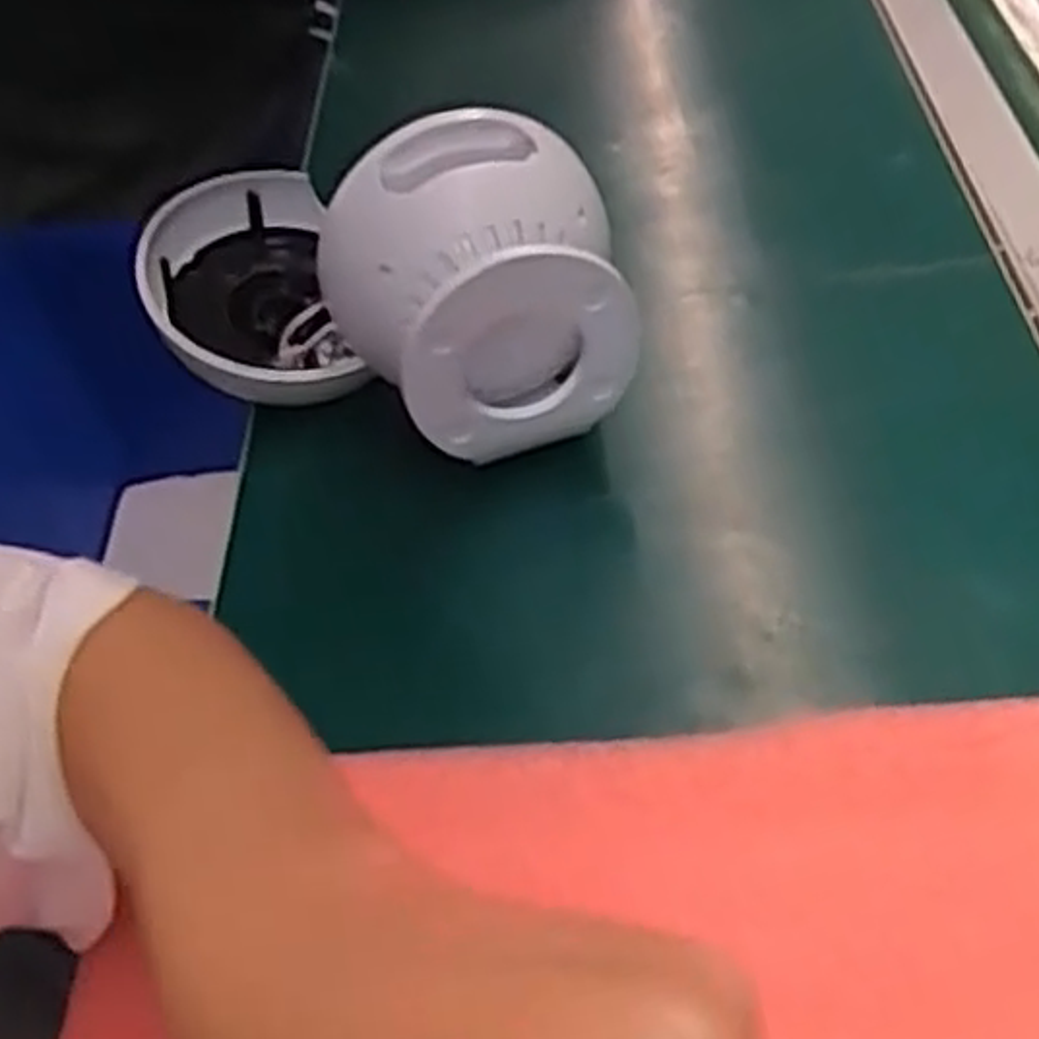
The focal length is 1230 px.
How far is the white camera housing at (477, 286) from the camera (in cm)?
49.4
